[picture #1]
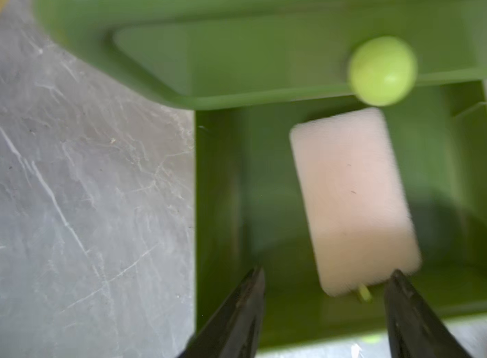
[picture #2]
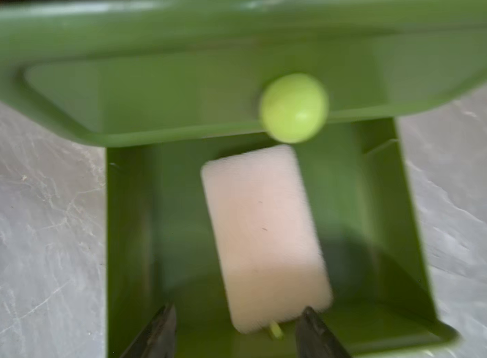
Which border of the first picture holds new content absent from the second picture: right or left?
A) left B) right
A
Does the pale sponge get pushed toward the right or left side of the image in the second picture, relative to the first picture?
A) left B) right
A
